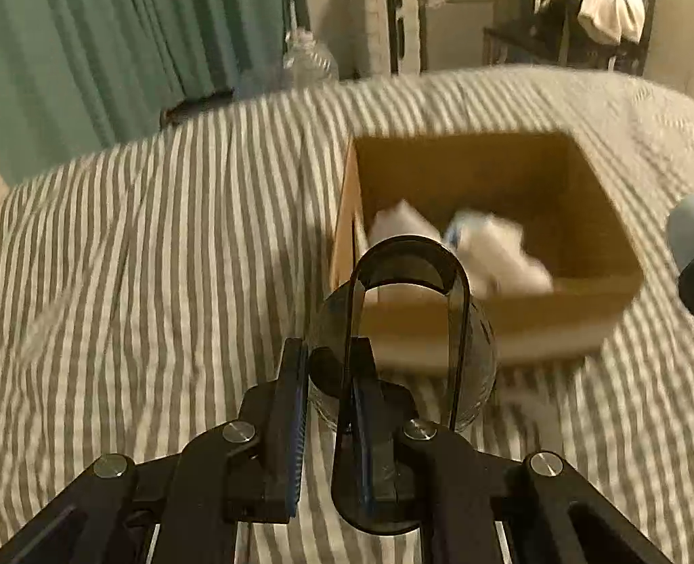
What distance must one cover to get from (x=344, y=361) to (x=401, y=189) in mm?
323

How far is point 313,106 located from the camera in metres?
0.593

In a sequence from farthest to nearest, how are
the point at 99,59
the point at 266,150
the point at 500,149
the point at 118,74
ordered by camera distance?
the point at 118,74, the point at 99,59, the point at 266,150, the point at 500,149

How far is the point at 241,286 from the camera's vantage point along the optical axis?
1.352 feet

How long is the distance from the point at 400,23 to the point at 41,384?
1.974 metres

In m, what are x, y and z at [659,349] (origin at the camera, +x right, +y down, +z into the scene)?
(0.301, 0.072, 0.314)

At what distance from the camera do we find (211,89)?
7.118 feet

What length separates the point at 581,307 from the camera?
0.815 ft

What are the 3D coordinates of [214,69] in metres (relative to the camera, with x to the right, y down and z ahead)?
(-0.761, -1.219, 2.094)

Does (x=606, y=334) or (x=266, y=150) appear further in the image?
(x=266, y=150)

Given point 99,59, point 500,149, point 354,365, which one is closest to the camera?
point 354,365

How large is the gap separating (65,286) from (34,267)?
0.076 meters

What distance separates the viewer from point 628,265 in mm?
257

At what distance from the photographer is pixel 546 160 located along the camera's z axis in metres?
0.366

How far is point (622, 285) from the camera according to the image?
0.233 metres

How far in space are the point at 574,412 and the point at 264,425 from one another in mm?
312

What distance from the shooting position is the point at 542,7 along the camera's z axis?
4.590 feet

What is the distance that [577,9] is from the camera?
3.584ft

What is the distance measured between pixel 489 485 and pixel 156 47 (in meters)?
2.434

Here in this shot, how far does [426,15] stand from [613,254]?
190.8 centimetres

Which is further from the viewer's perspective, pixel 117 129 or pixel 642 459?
pixel 117 129

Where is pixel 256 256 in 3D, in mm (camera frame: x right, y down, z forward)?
(-94, -26, 430)

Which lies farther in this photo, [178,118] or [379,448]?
[178,118]
